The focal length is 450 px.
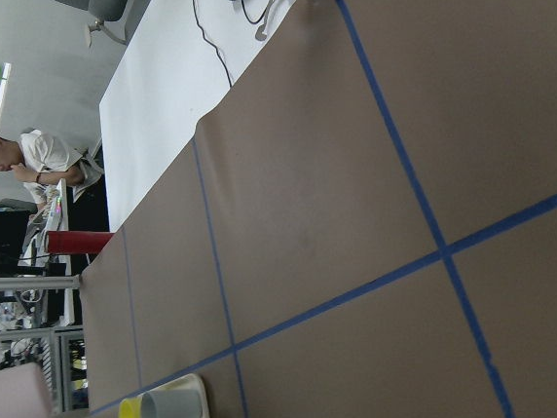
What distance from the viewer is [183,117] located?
1.096 meters

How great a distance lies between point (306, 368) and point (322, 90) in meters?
0.347

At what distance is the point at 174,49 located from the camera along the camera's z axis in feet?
3.871

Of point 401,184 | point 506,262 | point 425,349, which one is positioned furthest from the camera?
point 401,184

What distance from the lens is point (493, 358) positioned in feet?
1.240

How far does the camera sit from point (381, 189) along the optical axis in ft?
1.592

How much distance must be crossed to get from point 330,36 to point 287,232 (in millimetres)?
258

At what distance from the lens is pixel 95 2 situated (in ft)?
7.800

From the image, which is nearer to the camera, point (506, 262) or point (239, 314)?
point (506, 262)

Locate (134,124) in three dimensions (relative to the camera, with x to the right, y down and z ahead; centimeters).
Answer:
(-42.6, -25.2, 133.7)

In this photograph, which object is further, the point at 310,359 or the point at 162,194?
the point at 162,194

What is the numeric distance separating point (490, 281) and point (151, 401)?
1.740 feet

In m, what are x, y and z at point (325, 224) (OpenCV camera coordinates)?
(0.057, 0.019, 0.544)

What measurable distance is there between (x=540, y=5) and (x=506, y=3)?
0.103ft

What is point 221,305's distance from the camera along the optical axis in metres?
0.696

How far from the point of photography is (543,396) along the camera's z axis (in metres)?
0.346

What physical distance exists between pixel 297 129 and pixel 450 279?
287 millimetres

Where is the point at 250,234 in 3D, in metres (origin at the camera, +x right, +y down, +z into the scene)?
(-0.040, 0.037, 0.657)

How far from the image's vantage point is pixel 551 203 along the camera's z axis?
1.167ft

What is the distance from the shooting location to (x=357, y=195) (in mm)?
510

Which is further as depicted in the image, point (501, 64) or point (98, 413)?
point (98, 413)

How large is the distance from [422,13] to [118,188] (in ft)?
3.710

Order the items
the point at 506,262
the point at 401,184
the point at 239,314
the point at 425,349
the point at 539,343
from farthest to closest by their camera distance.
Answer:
the point at 239,314 > the point at 401,184 > the point at 425,349 > the point at 506,262 > the point at 539,343
